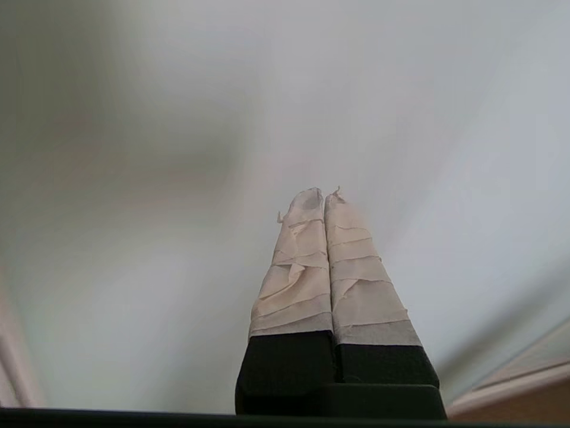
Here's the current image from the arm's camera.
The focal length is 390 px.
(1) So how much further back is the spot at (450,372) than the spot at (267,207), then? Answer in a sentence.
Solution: The spot at (450,372) is 18.9 inches farther back.
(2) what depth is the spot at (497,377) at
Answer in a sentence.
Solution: Its depth is about 39.7 inches.
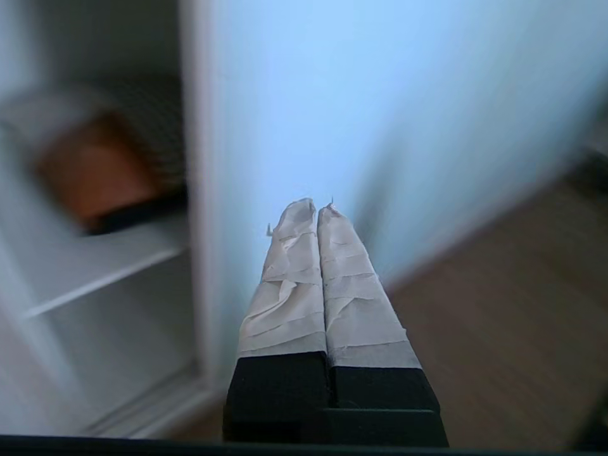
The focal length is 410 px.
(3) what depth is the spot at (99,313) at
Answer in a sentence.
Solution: Its depth is about 44.6 inches.
